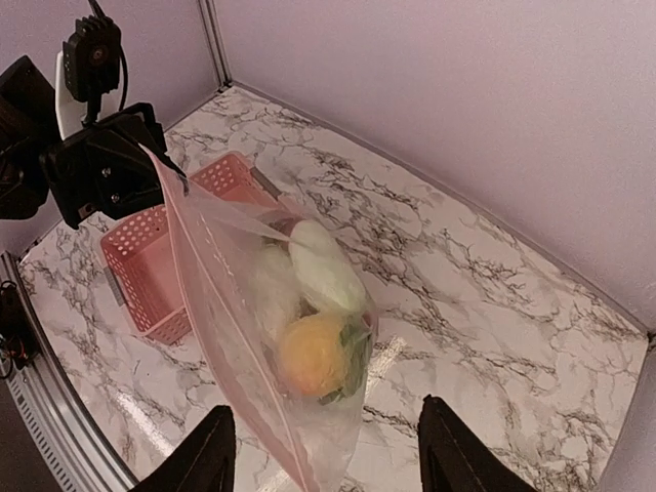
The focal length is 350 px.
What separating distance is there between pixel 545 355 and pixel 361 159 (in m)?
0.488

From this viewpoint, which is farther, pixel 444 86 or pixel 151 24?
pixel 151 24

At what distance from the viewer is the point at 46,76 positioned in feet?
1.678

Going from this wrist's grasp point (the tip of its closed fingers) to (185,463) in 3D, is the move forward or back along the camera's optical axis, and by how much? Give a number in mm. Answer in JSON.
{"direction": "back", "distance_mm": 27}

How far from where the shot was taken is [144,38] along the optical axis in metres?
0.650

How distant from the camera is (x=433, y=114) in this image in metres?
0.559

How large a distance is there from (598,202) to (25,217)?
750 millimetres

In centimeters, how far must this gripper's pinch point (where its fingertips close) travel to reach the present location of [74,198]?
23.3

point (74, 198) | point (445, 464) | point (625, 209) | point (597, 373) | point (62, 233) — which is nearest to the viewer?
point (445, 464)

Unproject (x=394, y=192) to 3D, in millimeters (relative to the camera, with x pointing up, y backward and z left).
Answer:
(93, -632, -136)

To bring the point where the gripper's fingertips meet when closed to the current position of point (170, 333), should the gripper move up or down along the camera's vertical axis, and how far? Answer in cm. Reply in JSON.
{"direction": "down", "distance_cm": 7.8}

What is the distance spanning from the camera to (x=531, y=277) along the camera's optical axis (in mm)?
528

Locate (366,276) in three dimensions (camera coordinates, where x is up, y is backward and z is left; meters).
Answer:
(-0.051, -0.546, -0.073)

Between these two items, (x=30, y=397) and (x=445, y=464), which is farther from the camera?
(x=30, y=397)

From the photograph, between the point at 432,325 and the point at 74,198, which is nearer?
the point at 74,198

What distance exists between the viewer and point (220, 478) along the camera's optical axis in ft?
0.275

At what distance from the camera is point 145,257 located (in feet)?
1.897

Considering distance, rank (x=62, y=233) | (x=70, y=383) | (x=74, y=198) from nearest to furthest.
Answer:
1. (x=74, y=198)
2. (x=70, y=383)
3. (x=62, y=233)

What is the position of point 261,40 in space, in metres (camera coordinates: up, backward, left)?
(0.459, -0.706, 0.131)

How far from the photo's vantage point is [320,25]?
573 mm

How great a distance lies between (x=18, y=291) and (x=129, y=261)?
0.299 m

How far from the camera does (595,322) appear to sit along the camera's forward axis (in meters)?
0.473

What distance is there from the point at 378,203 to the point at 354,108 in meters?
0.212

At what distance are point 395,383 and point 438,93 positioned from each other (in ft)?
1.483

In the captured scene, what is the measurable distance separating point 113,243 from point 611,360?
2.871 feet

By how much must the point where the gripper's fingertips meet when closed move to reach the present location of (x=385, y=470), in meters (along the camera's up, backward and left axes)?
(-0.248, -0.301, -0.086)

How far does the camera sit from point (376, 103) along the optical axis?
62.6 centimetres
